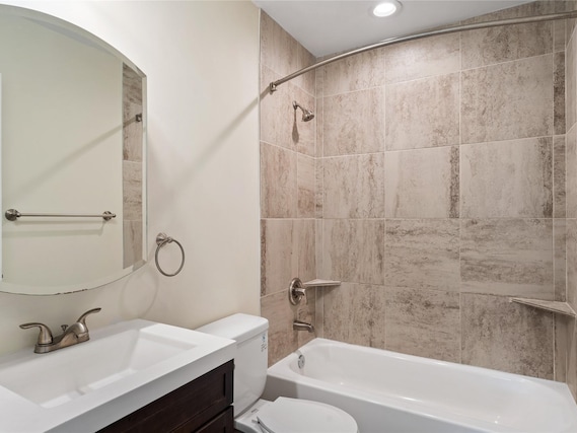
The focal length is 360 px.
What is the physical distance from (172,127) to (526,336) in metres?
2.24

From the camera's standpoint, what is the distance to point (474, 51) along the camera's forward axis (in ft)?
7.32

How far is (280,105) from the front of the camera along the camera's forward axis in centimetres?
232

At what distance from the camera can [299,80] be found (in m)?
2.55

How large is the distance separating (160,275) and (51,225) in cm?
50

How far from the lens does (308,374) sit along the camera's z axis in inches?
95.5

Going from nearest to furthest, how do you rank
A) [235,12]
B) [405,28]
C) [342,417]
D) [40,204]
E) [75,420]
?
1. [75,420]
2. [40,204]
3. [342,417]
4. [235,12]
5. [405,28]

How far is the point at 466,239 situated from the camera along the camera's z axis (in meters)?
2.26

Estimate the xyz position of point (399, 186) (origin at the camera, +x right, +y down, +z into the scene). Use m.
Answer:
(0.74, -0.21, 2.44)

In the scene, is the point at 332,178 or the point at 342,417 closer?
the point at 342,417

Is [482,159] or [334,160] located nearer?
[482,159]

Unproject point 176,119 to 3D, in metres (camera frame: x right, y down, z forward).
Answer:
(-0.49, -0.43, 1.56)

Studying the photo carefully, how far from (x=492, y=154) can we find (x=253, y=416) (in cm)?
197

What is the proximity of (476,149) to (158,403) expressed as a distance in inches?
85.3

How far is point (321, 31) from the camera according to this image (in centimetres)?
239

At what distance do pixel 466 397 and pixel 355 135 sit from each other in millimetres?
1809

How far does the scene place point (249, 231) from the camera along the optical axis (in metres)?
2.04

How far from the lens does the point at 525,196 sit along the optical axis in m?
2.10

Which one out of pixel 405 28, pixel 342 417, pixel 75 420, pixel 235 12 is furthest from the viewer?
pixel 405 28

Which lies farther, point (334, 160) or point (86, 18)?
point (334, 160)

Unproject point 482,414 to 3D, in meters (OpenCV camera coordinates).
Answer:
(1.11, 1.14, 2.10)

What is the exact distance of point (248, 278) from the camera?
80.2 inches

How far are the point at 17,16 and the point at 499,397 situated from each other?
278 centimetres
